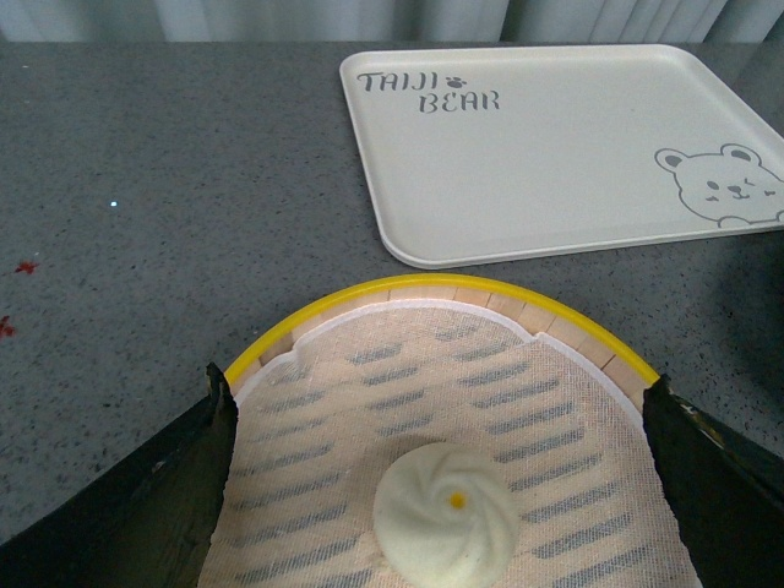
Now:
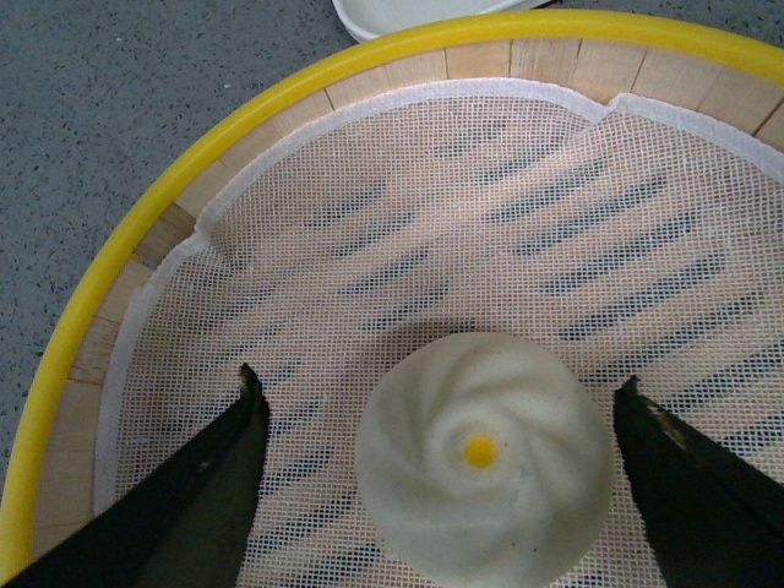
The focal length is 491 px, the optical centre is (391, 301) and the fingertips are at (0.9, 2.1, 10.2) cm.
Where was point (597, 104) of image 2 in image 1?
[528, 334]
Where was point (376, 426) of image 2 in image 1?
[397, 485]
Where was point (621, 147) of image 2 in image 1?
[538, 359]
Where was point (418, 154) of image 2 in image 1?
[426, 335]
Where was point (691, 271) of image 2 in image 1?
[567, 435]
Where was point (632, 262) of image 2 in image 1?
[537, 424]
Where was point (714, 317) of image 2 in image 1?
[576, 463]
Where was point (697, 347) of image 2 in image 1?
[566, 478]
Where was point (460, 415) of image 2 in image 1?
[449, 480]
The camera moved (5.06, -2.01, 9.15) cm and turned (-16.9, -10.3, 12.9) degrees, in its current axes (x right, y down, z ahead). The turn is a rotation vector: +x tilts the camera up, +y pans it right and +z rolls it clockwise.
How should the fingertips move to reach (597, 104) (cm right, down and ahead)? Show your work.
Same point in image 1: (528, 334)
Lens distortion: small
With the camera's turn undone = (528, 334) rotated by (16.9, 10.3, -12.9) degrees = (623, 139)
Disparity in y = 139 - 104 = 35 px
Pixels from centre = 139 - 301 = -162 px
Depth = (focal length * move down - pixels from centre * move ahead) / disparity = (491 * (-2.01) - (-162) * 9.15) / 35 = (-986.91 - (-1482.3)) / 35 = 495.39 / 35 = 14.2 cm
Right of the camera = (x - centre x) * depth / focal length = (597 - 391) * 14.2 / 491 = 6.0 cm
Down from the camera = (y - centre y) * depth / focal length = (104 - 301) * 14.2 / 491 = -5.7 cm
From the fingertips = (right, down, depth) - fingertips = (6.0, -5.7, 14.2) - (0.9, 2.1, 10.2) = (5.1, -7.8, 4.0) cm
Is that point where the fingertips would close? no
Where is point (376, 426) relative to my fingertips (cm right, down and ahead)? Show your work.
Same point in image 1: (397, 485)
Lens distortion: small
With the camera's turn undone = (397, 485) rotated by (16.9, 10.3, -12.9) degrees = (507, 320)
Disparity in x = 507 - 376 = 131 px
Pixels from centre = 507 - 391 = 116 px
Depth = (focal length * move right - pixels from centre * move ahead) / disparity = (491 * 5.06 - 116 * 9.15) / 131 = (2484.46 - 1061.4) / 131 = 1423.06 / 131 = 10.9 cm
Right of the camera = (x - centre x) * depth / focal length = (376 - 391) * 10.9 / 491 = -0.3 cm
Down from the camera = (y - centre y) * depth / focal length = (426 - 301) * 10.9 / 491 = 2.8 cm
From the fingertips = (right, down, depth) - fingertips = (-0.3, 2.8, 10.9) - (0.9, 2.1, 10.2) = (-1.2, 0.7, 0.7) cm
Is that point where the fingertips would close? yes
